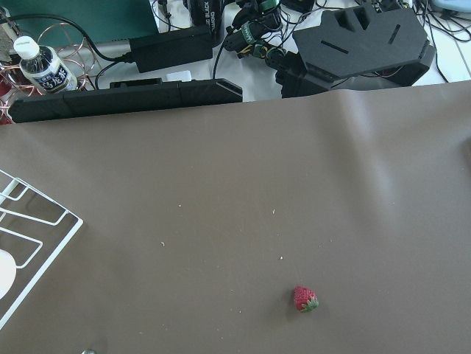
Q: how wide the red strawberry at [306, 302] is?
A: About 3.0 cm, judging by the image.
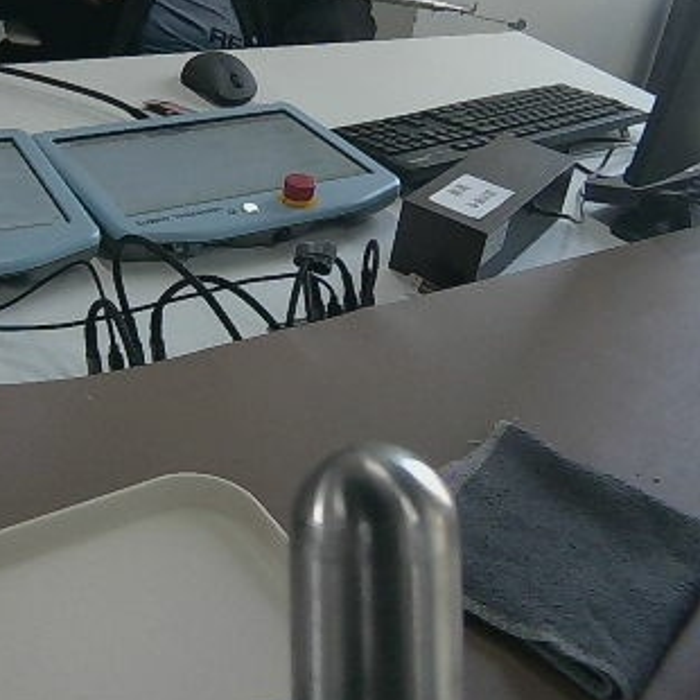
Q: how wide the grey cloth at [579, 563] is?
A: About 11.6 cm, judging by the image.
